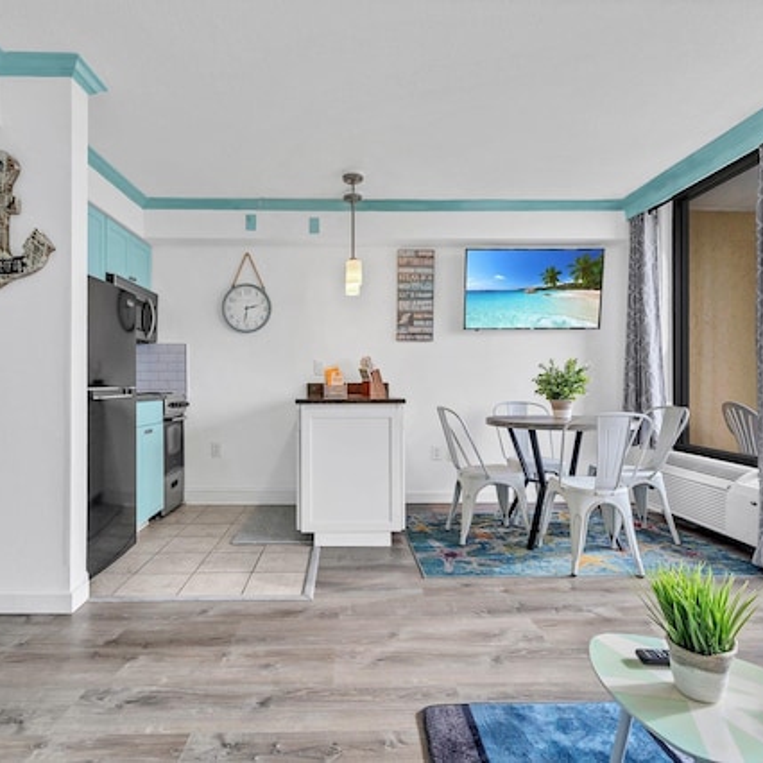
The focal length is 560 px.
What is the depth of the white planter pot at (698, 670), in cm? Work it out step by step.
Endpoints: (668, 652), (736, 652)
Real size ≈ 14.4 cm
Size in pixels = 736 - 668 = 68 px
Depth = focal length × real size / size in pixels = 560 × 14.4 / 68 = 118.6 cm
